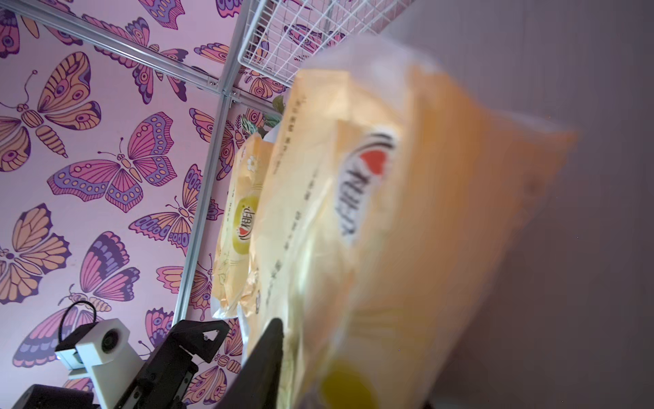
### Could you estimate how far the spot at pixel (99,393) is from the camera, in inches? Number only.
9.0

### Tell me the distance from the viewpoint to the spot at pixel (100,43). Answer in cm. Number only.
54.6

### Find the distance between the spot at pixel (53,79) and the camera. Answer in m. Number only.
0.524

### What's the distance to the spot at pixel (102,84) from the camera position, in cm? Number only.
56.5

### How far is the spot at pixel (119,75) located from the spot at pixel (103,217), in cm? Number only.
33.9

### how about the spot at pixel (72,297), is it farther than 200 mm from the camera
yes

